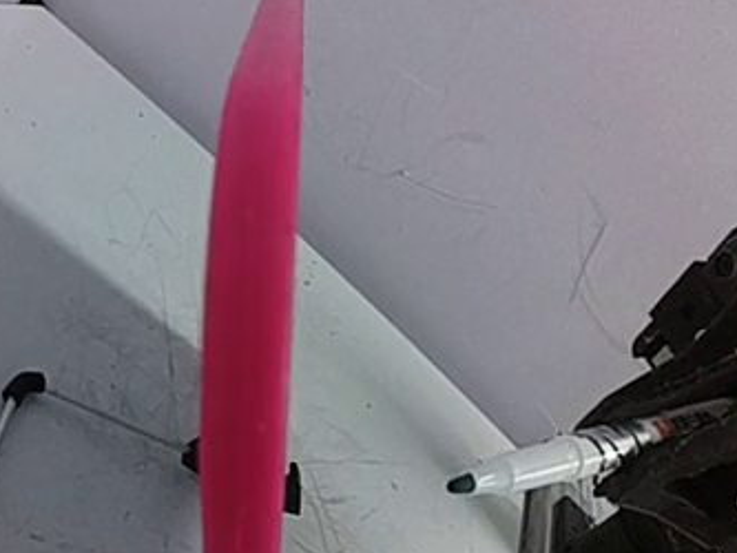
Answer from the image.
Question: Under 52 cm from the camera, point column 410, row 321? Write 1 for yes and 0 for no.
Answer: 0

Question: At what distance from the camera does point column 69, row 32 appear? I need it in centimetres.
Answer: 74.7 cm

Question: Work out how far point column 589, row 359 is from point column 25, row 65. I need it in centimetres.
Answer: 60.8 cm

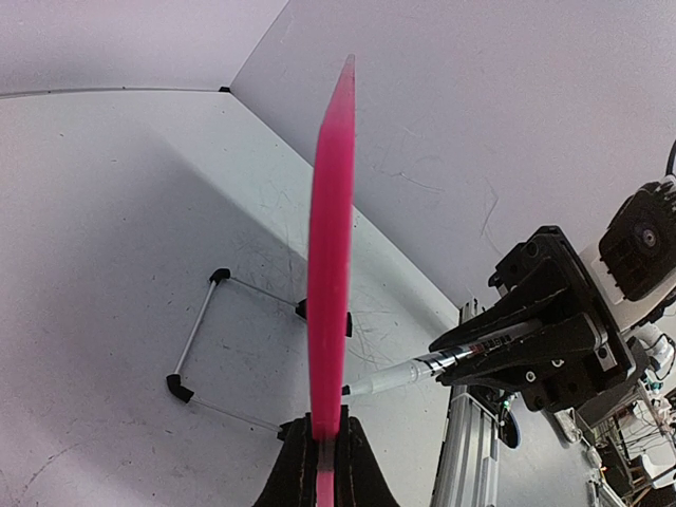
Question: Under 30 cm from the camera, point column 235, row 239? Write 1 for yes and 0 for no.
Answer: 0

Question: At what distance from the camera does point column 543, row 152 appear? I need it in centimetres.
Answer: 60.0 cm

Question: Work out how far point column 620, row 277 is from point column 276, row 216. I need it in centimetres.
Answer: 45.8 cm

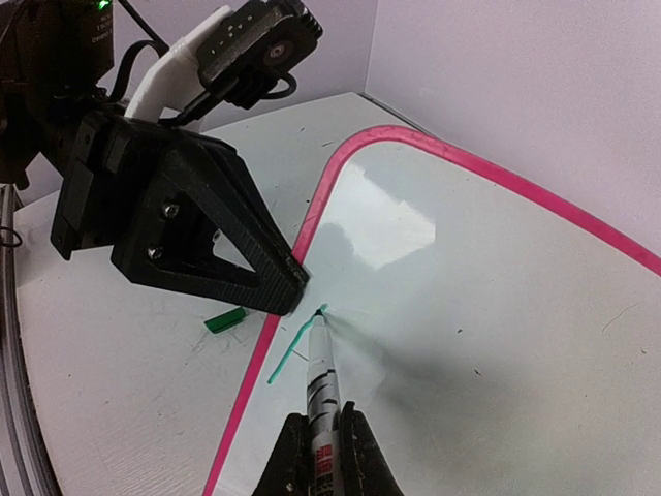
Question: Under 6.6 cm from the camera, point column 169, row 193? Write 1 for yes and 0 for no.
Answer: 0

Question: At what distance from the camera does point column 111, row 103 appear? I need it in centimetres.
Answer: 14.7 cm

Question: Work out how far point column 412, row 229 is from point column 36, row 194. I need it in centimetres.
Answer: 60.6 cm

